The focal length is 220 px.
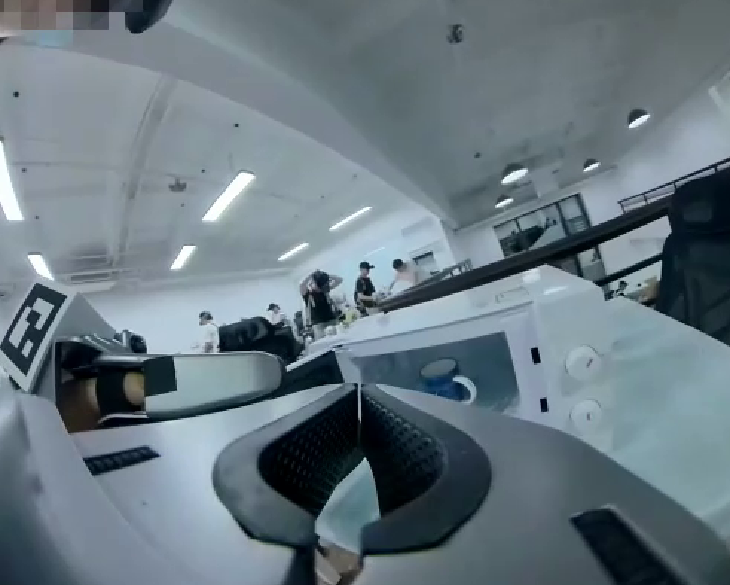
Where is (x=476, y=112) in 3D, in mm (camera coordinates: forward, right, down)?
(2575, 1695, -2686)

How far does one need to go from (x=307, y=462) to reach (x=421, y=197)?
335.4cm

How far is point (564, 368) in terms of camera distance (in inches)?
8.10

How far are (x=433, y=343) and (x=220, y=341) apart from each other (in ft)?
3.732

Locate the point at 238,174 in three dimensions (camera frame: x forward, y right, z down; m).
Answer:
(2.114, -1.414, -1.278)

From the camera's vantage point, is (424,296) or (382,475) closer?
(382,475)

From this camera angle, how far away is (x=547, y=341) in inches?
8.50

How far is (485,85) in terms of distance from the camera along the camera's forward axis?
6.863ft

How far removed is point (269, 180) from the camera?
337.9 cm

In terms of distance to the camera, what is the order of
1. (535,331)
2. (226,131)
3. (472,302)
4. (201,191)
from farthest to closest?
(201,191)
(226,131)
(472,302)
(535,331)

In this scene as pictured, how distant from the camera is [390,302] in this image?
1.199 m

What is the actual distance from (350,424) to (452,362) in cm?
35.8

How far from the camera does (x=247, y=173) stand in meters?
2.142

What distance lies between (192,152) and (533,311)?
11.987 ft

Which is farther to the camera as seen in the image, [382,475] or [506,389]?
[506,389]

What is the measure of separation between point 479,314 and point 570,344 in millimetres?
116

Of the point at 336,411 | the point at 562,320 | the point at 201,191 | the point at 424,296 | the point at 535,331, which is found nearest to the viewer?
the point at 336,411

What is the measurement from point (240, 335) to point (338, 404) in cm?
129.0

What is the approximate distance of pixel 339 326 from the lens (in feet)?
7.225

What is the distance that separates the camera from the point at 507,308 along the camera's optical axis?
257 mm

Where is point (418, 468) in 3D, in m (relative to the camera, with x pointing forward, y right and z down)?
(0.071, 0.019, 0.064)

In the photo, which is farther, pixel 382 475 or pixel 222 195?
pixel 222 195

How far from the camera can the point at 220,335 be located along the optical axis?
1.080m
